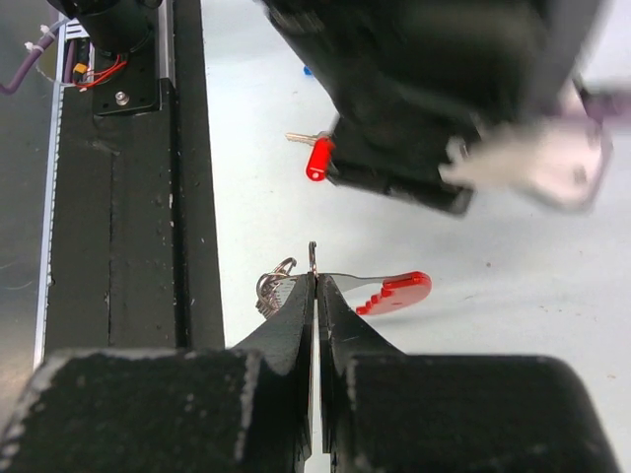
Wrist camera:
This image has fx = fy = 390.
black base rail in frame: Yes
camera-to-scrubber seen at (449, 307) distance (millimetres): Not in the image
